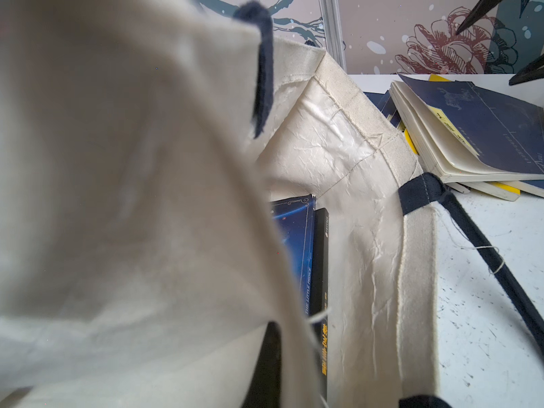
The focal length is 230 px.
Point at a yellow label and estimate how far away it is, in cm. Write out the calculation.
Position in the image: (436, 111)
Endpoints: (433, 107), (475, 154)
Apparent span = sqrt((475 - 433)^2 + (154 - 107)^2) = 63 px
Physical span: about 8.1 cm
Depth = focal length * physical span / apparent span = 230 * 8.1 / 63 = 29.6 cm
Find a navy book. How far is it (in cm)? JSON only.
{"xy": [475, 111], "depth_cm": 32.8}
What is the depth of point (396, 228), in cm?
14.2
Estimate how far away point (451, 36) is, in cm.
55.1
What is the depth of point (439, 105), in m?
0.323
